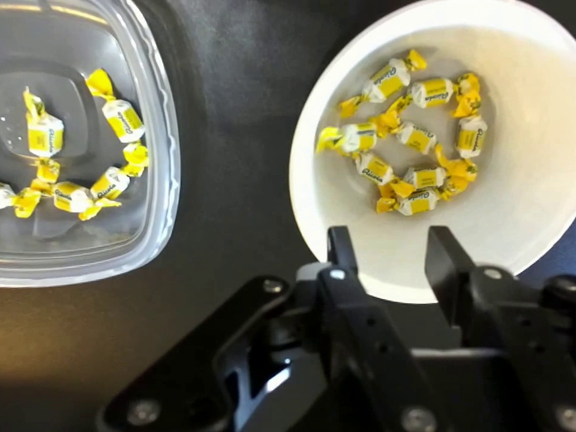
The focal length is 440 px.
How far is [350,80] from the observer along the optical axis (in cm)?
24.9

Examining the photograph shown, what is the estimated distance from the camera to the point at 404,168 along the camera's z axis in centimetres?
28.8

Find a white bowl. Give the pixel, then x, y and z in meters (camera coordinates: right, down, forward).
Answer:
(532, 179), at (0.143, -0.021, 0.250)

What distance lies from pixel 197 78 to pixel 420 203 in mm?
161

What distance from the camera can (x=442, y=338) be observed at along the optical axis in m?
0.370

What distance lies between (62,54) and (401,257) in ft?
0.771

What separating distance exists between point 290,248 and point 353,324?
231 millimetres

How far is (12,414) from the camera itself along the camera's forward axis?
1.261 ft

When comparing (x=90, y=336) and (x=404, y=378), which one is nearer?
(x=404, y=378)

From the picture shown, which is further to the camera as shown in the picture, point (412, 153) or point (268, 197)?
point (268, 197)

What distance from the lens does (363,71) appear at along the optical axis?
0.822ft

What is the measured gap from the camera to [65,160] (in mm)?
289

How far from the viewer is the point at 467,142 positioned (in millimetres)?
268

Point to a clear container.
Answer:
(168, 150)

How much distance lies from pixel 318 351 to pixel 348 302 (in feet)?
0.081

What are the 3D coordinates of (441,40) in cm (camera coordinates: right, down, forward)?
(8.3, -9.5, 23.4)

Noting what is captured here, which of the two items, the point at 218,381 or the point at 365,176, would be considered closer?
the point at 218,381

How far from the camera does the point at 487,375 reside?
0.288 feet

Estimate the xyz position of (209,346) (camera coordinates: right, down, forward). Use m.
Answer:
(-0.017, 0.029, 0.097)
